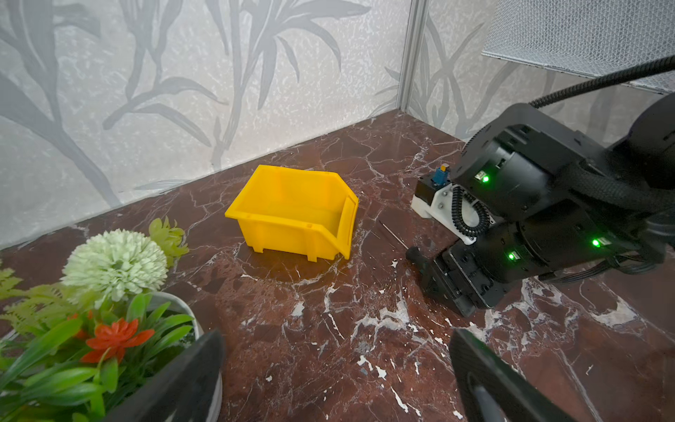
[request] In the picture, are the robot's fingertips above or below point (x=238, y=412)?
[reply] above
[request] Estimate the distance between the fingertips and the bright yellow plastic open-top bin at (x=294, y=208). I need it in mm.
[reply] 365 millimetres
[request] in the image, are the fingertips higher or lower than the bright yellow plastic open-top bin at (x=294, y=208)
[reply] lower
